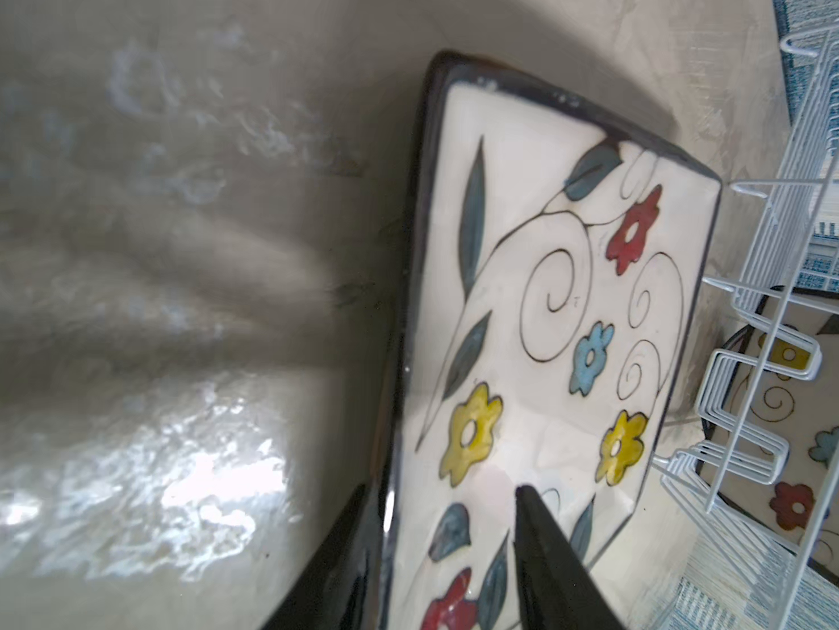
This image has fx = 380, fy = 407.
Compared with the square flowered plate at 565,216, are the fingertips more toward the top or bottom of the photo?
bottom
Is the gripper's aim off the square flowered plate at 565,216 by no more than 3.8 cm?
no
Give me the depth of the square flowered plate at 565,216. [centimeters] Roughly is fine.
12 cm
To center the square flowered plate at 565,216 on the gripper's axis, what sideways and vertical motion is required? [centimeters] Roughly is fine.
right 4 cm / up 5 cm
